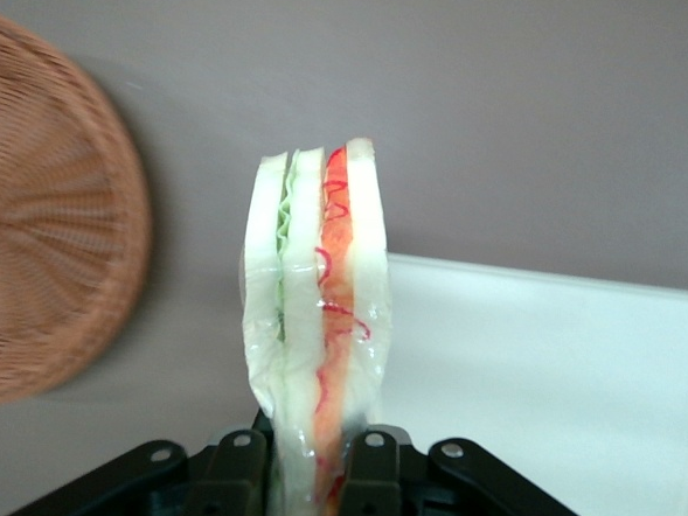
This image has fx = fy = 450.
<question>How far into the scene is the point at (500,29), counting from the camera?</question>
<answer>The image puts the point at (500,29) at a depth of 0.379 m.</answer>
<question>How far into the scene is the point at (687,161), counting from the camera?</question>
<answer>The image puts the point at (687,161) at a depth of 0.397 m.</answer>
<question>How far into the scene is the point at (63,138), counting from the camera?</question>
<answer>The image puts the point at (63,138) at a depth of 0.365 m.</answer>
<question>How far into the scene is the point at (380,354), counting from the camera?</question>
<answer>The image puts the point at (380,354) at a depth of 0.134 m.</answer>
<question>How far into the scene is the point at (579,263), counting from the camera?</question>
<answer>The image puts the point at (579,263) at a depth of 0.404 m.</answer>
